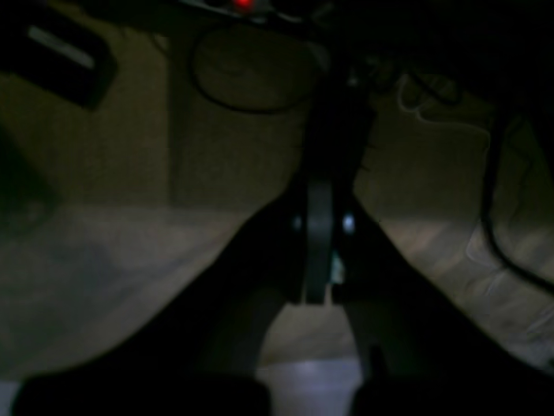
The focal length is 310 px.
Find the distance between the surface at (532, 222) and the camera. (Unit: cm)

approximately 54.3 cm

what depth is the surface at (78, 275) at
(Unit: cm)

approximately 55.5 cm

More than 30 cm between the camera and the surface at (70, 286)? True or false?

true

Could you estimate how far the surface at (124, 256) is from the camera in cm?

approximately 54.3 cm

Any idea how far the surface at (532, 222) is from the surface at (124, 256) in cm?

approximately 73.5 cm

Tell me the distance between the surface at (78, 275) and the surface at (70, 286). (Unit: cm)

approximately 2.8 cm

